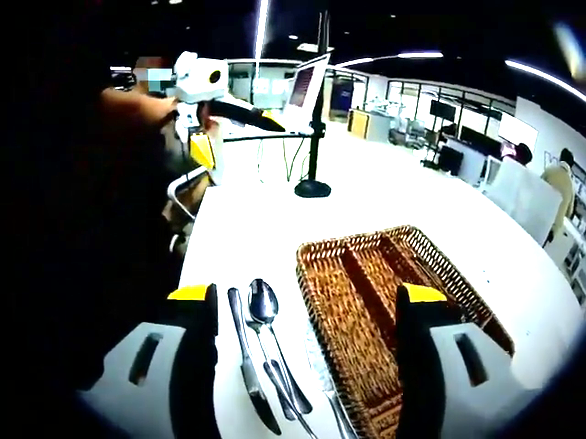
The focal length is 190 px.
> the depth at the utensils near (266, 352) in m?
0.183
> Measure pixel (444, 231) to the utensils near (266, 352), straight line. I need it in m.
0.495
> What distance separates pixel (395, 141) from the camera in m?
4.639
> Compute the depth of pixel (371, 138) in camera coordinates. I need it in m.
4.482
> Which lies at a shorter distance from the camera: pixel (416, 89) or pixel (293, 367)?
pixel (293, 367)
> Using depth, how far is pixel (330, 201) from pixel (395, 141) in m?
5.085
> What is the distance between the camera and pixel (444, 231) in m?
0.416
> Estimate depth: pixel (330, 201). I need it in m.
0.509
